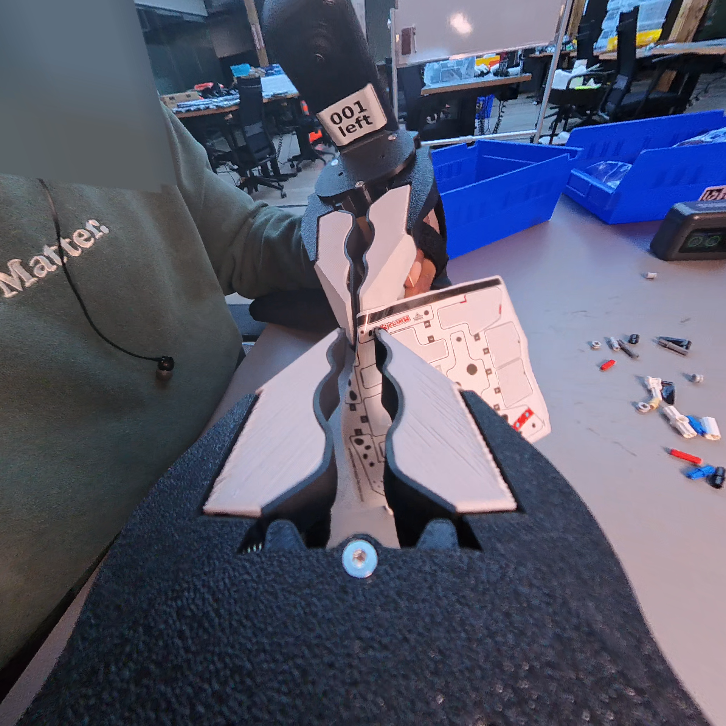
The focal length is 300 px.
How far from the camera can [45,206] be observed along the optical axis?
7.52 inches

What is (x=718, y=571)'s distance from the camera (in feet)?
0.552

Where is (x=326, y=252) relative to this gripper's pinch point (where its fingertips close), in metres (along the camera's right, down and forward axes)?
(-0.022, -0.053, 0.031)

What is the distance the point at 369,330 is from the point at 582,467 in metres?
0.191

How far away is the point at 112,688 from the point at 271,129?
5.819 meters

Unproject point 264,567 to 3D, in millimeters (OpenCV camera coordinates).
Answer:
(-16, 34, 51)

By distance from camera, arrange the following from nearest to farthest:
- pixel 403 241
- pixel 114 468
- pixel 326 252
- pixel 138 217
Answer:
1. pixel 403 241
2. pixel 326 252
3. pixel 114 468
4. pixel 138 217

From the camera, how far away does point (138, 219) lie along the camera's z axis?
0.256 metres

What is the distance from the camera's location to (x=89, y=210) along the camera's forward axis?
217 millimetres

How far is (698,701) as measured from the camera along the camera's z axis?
0.450 feet

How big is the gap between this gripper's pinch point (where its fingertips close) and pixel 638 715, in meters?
0.133

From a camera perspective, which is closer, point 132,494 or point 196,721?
point 196,721

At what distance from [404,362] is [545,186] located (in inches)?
20.28

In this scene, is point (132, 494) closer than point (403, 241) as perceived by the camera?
No

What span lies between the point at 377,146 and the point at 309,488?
0.726 ft

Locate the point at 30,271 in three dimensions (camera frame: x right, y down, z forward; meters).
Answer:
(-0.196, -0.054, 0.180)

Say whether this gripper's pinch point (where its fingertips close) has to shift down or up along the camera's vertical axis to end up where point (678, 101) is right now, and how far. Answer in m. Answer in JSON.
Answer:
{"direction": "up", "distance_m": 2.131}

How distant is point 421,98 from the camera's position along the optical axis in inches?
97.31

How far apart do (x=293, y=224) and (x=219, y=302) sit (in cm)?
12.1

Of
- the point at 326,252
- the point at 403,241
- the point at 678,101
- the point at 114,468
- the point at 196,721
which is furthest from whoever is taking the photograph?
the point at 678,101

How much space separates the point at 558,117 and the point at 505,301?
2917 millimetres

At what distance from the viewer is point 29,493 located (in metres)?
0.171

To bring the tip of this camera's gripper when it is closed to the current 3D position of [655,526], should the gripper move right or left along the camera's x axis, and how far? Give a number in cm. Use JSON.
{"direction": "right", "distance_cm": 17.9}

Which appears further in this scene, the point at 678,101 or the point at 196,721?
the point at 678,101

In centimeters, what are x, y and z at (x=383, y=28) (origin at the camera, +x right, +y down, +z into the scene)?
(20.7, -342.7, 311.7)

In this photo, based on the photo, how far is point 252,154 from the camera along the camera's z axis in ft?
10.023

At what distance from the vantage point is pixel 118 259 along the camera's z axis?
0.758 feet
